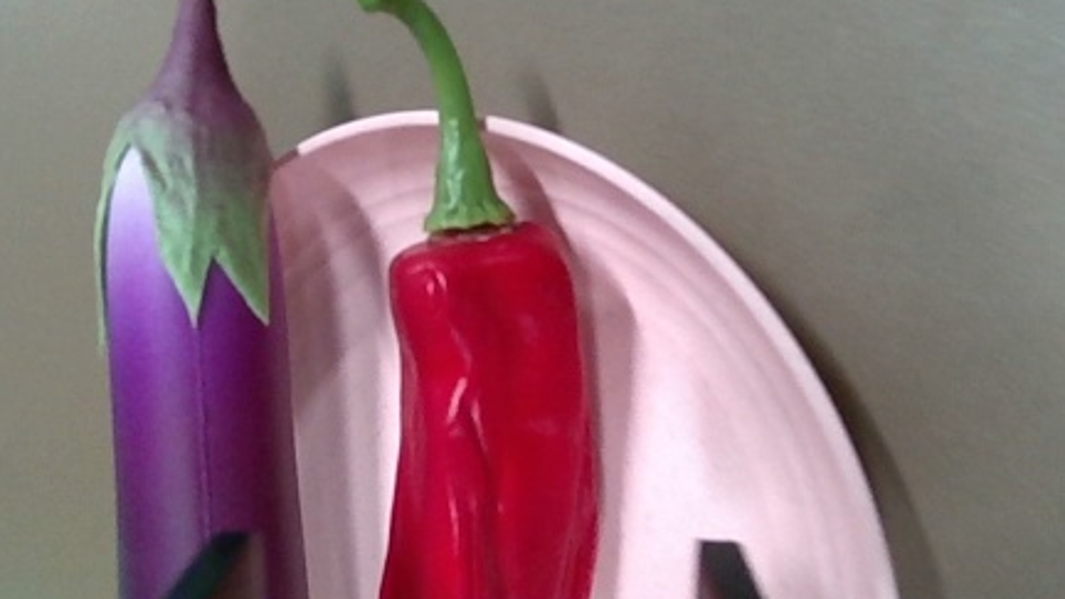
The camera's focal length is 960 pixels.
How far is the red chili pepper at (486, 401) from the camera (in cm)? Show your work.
Real size ~ 3.4 cm
Edge pixels: (402, 404), (590, 398)
Size in pixels = sqrt((590 - 402)**2 + (404 - 398)**2) = 188 px
Depth = focal length * real size / size in pixels = 960 * 3.4 / 188 = 17.4 cm
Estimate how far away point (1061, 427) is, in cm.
15.7
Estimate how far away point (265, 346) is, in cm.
19.2
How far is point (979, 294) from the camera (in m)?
0.16
